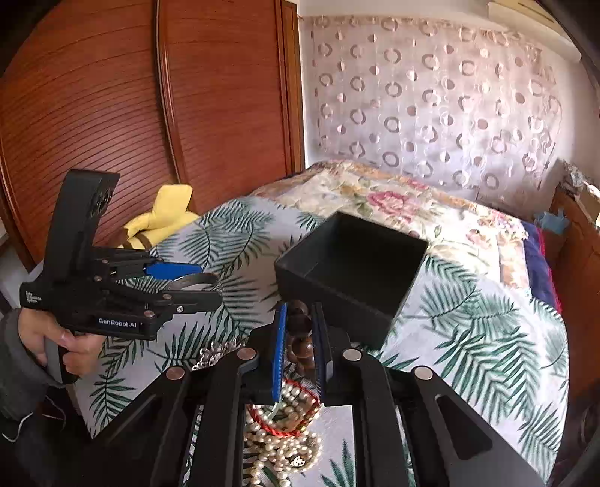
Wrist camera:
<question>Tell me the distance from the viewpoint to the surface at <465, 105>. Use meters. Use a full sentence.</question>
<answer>The camera is separated from the surface at <465, 105> by 1.159 m.</answer>
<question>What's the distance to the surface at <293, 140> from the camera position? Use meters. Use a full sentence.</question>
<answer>The estimated depth of the surface at <293, 140> from the camera is 1.305 m.</answer>
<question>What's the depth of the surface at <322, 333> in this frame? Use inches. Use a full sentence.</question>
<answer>In camera coordinates, the surface at <322, 333> has a depth of 3.7 in.</answer>
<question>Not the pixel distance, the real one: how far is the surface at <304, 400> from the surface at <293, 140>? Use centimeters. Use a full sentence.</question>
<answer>The direct distance between the surface at <304, 400> and the surface at <293, 140> works out to 140.2 cm.</answer>
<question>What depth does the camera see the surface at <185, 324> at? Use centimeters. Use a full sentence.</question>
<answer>Seen from the camera, the surface at <185, 324> lies at a depth of 23.9 cm.</answer>
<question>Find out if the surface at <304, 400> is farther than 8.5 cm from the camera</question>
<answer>yes</answer>
